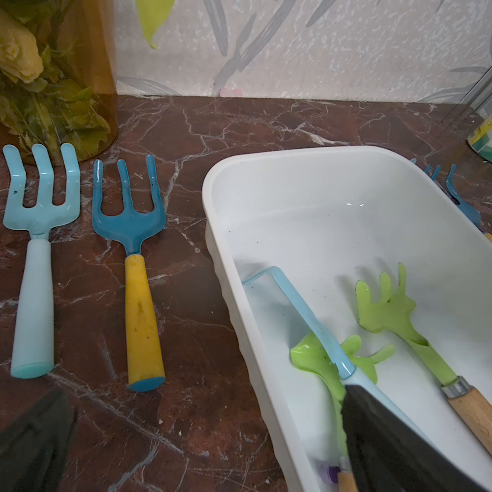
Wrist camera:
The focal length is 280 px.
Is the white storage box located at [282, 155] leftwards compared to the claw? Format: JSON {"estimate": false}
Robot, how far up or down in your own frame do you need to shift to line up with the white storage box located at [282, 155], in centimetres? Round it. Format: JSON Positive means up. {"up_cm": 4}
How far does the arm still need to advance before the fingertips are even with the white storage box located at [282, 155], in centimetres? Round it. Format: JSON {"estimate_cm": 21}
